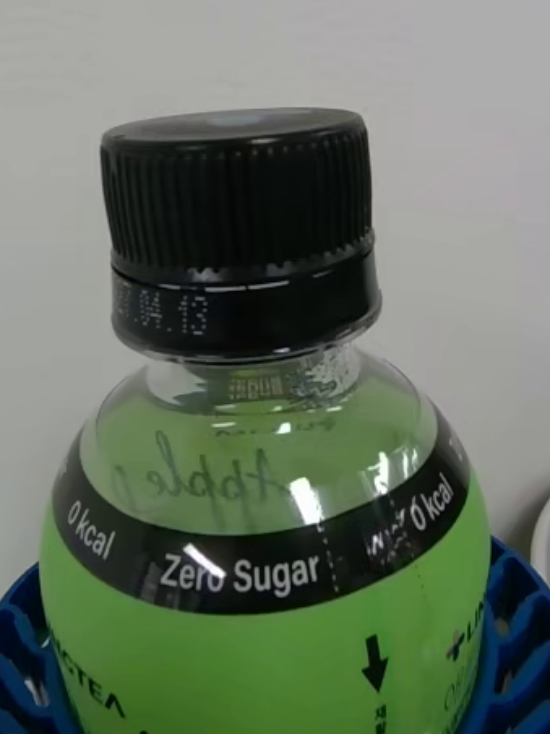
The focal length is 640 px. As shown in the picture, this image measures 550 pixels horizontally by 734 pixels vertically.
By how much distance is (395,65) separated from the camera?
212 millimetres

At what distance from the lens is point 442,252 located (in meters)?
0.25

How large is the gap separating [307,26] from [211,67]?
0.115 feet

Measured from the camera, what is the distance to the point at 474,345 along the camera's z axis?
0.894 feet

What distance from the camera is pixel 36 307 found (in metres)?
0.20

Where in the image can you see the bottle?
[262,559]

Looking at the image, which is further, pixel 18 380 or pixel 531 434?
pixel 531 434

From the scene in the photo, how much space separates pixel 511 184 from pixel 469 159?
0.084ft

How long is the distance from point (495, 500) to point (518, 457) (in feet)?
0.08

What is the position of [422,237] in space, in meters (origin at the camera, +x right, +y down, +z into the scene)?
(0.056, -0.050, 0.241)

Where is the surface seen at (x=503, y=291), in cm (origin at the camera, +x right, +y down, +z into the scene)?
(9.8, -3.2, 27.0)

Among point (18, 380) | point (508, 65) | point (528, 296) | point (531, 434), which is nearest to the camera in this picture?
point (18, 380)

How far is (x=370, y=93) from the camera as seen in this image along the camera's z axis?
0.21 metres

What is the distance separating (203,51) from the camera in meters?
0.19

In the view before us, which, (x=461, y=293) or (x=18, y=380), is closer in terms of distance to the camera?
(x=18, y=380)

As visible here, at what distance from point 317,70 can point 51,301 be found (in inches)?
4.49

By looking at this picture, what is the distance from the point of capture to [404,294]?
9.70 inches

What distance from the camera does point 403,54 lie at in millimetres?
212
